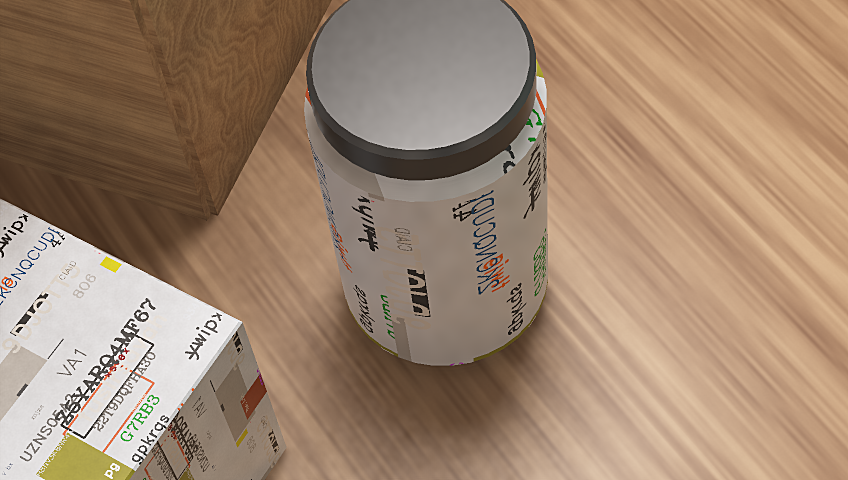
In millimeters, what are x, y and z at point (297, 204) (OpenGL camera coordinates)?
(-49, 14, -614)

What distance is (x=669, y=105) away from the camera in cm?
62.6

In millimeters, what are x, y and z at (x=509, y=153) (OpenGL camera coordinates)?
(26, 26, -478)

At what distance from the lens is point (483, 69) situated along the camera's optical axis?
47.4cm

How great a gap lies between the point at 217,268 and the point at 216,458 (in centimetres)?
11.2

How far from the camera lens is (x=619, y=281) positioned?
586 mm

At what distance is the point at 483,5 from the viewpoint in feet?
1.597

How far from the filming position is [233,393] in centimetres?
49.8

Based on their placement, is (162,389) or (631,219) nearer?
(162,389)

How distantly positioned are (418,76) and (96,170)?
0.616 ft

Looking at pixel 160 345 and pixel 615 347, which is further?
pixel 615 347

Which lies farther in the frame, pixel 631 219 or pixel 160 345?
pixel 631 219

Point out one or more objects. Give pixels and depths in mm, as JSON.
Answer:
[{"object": "jar", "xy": [432, 172], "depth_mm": 467}]

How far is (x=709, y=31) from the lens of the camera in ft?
2.113

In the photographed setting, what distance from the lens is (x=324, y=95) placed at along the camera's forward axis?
0.473 m

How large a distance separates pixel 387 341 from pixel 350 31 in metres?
0.127

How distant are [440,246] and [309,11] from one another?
0.184 metres

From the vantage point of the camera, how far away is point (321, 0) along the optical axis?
0.655 meters
